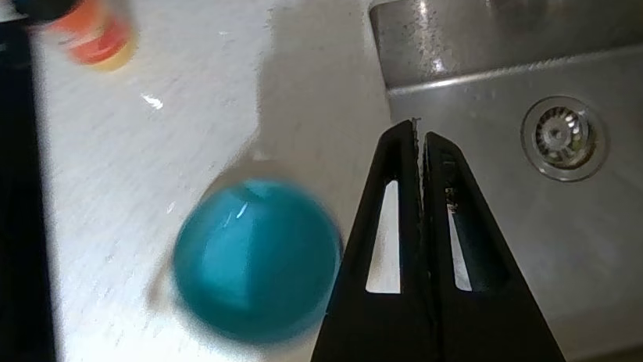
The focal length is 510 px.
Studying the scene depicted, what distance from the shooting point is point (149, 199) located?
1.396 feet

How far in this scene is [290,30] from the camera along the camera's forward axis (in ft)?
1.485

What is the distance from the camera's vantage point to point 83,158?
0.435 meters

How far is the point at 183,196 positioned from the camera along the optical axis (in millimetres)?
425

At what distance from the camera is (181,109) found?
44.1 cm

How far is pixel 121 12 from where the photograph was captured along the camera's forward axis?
0.460 metres

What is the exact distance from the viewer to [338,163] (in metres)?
0.425

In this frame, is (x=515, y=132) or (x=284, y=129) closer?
(x=284, y=129)

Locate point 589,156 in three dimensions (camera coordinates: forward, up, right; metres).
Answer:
(0.652, 0.032, 0.361)

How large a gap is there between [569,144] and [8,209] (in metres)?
0.632

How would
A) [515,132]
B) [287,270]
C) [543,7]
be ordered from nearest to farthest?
[287,270]
[543,7]
[515,132]

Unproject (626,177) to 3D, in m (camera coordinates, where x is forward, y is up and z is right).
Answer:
(0.643, 0.005, 0.408)

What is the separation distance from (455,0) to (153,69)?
28.8 centimetres

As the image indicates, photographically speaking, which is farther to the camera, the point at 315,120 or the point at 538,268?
the point at 538,268

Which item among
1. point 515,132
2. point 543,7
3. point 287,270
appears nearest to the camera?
point 287,270

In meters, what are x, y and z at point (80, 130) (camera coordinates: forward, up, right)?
(0.440, 0.043, -0.198)

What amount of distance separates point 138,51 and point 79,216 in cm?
14.8

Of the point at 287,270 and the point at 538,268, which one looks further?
the point at 538,268

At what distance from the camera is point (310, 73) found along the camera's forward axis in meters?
0.443

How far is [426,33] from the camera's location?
0.538m

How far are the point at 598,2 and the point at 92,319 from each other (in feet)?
1.933

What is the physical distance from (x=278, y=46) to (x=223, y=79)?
0.056m

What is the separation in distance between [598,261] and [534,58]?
27.9cm
